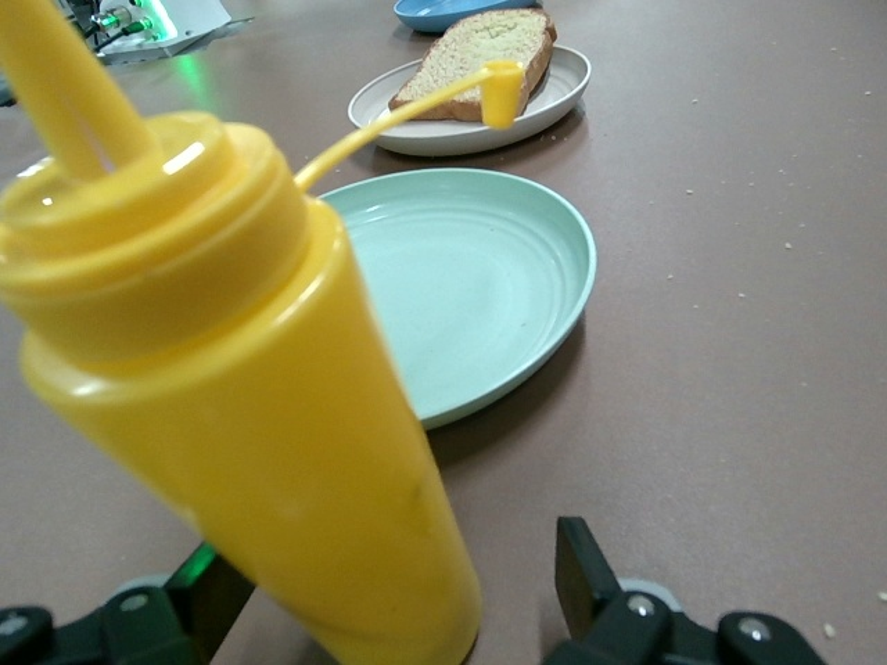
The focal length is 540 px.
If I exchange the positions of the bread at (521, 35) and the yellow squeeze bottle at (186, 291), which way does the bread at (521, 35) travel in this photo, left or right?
left
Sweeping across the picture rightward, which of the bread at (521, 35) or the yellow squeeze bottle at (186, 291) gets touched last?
the bread
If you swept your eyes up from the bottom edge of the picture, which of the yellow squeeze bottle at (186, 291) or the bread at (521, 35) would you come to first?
the yellow squeeze bottle
